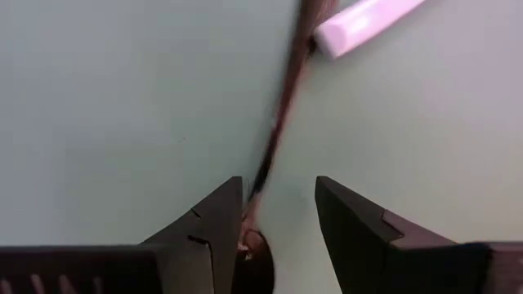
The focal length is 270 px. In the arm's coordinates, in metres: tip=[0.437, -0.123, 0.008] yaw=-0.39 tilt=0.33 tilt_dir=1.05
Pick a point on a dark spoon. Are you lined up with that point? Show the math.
Dark spoon: pixel (278, 122)
Going straight down, the gripper lands at: (285, 190)
Error right in the image ≈ -0.003 m
Error up in the image ≈ 0.028 m
Image right, in the arm's axes = (cos(yaw), sin(yaw)) = (cos(-0.39), sin(-0.39)) = (0.925, -0.380)
Image up, in the arm's axes = (-sin(yaw), cos(yaw)) = (0.380, 0.925)
Move = error right × image right + error up × image up = -0.003 × (0.925, -0.380) + 0.028 × (0.380, 0.925) = (0.008, 0.027) m
New position = tip + move = (0.437, -0.123) + (0.008, 0.027) = (0.445, -0.096) m
Length of the move = √(0.008² + 0.027²) = 0.028 m
Lined up (within 0.02 m)? 0.028 ≥ 0.02, so no
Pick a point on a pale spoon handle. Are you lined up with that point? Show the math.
Pale spoon handle: pixel (368, 20)
Going straight down, the gripper lands at: (285, 190)
Error right in the image ≈ 0.031 m
Error up in the image ≈ 0.069 m
Image right, in the arm's axes = (cos(yaw), sin(yaw)) = (cos(-0.39), sin(-0.39)) = (0.925, -0.380)
Image up, in the arm's axes = (-sin(yaw), cos(yaw)) = (0.380, 0.925)
Move = error right × image right + error up × image up = 0.031 × (0.925, -0.380) + 0.069 × (0.380, 0.925) = (0.055, 0.052) m
New position = tip + move = (0.437, -0.123) + (0.055, 0.052) = (0.492, -0.071) m
Length of the move = √(0.055² + 0.052²) = 0.076 m
Lined up (within 0.02 m)? 0.076 ≥ 0.02, so no
